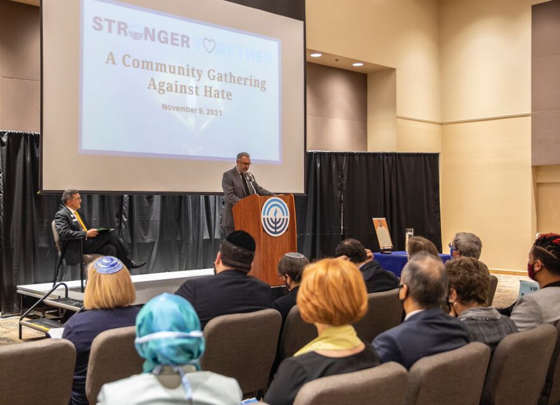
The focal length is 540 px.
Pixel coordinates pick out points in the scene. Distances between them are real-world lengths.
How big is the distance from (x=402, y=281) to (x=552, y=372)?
1.02m

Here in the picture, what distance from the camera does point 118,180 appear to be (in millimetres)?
5520

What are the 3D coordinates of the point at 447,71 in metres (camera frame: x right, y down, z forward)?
(3.25, -2.55, 10.57)

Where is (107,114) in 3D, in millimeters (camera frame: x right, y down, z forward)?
(-1707, -877, 5395)

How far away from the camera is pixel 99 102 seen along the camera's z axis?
5336mm

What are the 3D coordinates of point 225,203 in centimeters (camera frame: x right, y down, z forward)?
(-57, 1, 570)

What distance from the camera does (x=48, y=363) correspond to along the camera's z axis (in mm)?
1865

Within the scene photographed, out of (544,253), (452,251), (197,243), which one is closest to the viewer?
(544,253)

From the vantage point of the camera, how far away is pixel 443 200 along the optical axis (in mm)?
10672

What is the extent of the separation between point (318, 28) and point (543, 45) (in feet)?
12.9

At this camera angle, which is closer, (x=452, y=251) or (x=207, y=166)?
(x=452, y=251)

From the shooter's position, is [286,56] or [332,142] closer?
[286,56]

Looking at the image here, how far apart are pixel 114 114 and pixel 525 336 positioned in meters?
4.47

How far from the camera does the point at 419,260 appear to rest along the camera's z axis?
6.82 feet

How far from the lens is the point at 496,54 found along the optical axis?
9852 mm

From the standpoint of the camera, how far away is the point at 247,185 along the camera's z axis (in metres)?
5.81

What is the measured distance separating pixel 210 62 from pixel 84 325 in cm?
448

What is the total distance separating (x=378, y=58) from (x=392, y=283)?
6.98m

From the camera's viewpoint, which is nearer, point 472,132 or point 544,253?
point 544,253

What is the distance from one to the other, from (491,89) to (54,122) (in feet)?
25.6

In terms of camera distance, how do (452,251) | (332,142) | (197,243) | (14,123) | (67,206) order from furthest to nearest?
(332,142)
(197,243)
(14,123)
(67,206)
(452,251)

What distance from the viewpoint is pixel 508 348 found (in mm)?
2023

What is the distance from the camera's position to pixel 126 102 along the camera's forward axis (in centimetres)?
548
